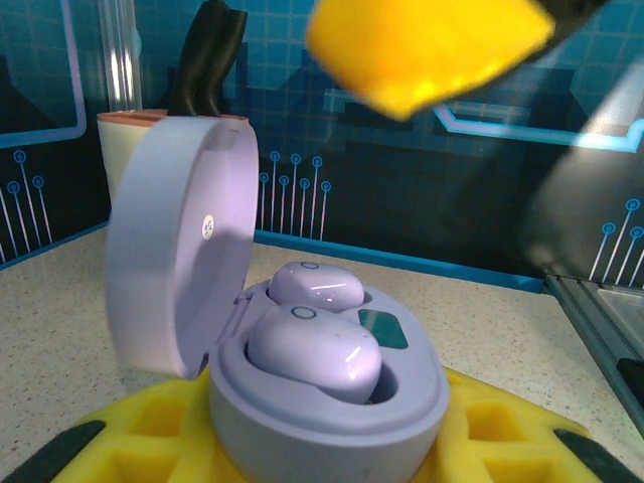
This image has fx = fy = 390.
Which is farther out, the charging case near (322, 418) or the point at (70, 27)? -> The point at (70, 27).
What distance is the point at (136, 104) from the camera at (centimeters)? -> ~67.6 centimeters.
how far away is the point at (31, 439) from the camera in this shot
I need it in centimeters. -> ~27.6 centimeters.
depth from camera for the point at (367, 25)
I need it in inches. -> ~3.0 inches.
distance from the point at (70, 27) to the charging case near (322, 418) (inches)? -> ~28.3 inches.
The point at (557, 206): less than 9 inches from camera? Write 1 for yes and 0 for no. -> 0
